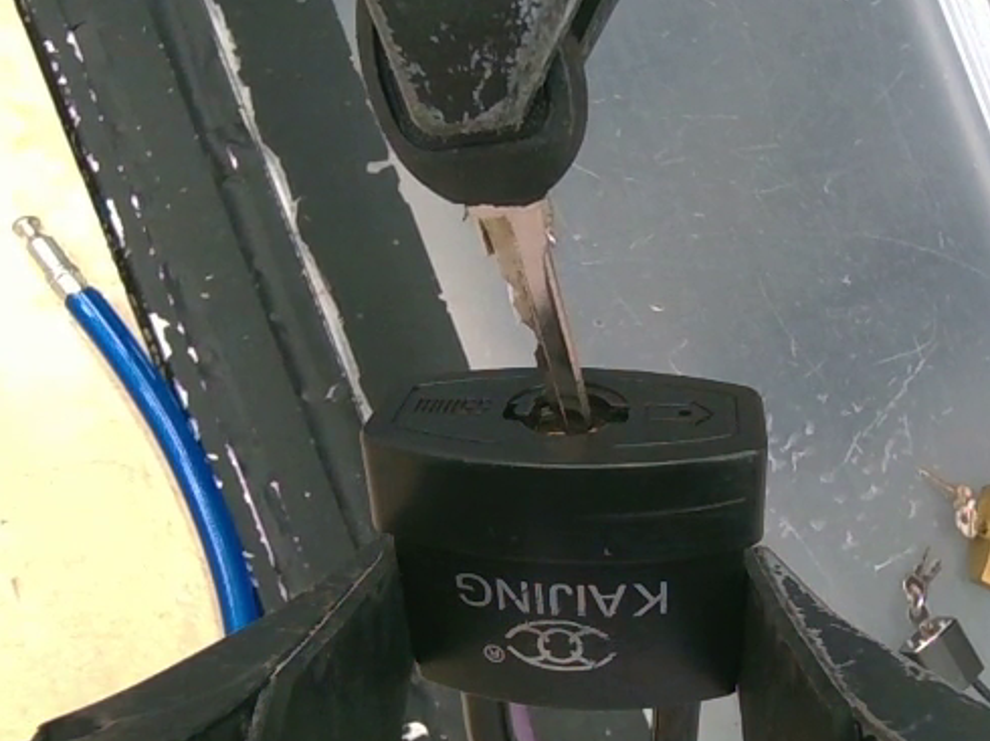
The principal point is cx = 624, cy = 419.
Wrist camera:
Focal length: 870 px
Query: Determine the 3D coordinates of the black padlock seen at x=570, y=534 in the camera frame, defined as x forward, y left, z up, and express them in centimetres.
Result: 11.9, 0.7, -1.6
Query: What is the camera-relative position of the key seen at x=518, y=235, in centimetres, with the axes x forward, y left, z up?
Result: 10.8, 1.3, 2.3
